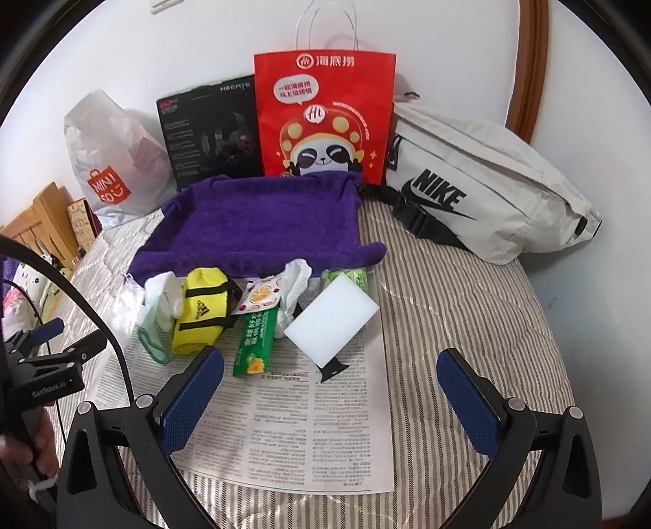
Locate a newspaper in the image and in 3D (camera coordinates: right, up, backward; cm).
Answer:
(285,419), at (-4.2, -13.5, -20.5)

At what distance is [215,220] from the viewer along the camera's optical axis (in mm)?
404

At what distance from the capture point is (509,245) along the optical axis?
0.316m

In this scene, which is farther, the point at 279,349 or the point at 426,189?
the point at 426,189

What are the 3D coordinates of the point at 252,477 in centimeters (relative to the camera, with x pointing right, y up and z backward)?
(-7.0, -18.0, -16.3)

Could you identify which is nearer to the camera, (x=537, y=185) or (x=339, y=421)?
(x=339, y=421)

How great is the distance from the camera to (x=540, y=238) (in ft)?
0.886

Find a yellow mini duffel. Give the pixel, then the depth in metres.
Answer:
(202, 313), 0.258 metres

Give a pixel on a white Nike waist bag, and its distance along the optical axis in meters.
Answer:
(480, 183), 0.296 meters

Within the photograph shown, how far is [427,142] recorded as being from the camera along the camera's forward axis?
1.114ft

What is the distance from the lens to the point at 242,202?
0.437 m

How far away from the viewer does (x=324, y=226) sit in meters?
0.389

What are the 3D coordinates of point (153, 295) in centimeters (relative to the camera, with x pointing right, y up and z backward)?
(-20.9, -2.2, -24.1)

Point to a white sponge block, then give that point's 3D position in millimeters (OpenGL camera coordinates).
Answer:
(334, 318), at (3, -39, -233)

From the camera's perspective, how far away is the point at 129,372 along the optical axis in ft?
0.721

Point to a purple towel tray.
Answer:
(261, 220)

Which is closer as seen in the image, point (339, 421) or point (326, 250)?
point (339, 421)

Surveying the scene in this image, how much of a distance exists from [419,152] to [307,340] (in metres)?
0.336

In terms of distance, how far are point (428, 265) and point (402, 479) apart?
27.9cm

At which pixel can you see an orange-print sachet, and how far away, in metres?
(261, 299), 0.270 metres

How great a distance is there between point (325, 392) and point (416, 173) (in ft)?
1.148

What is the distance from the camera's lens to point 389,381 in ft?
0.777

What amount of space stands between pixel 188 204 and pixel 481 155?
51.2 cm
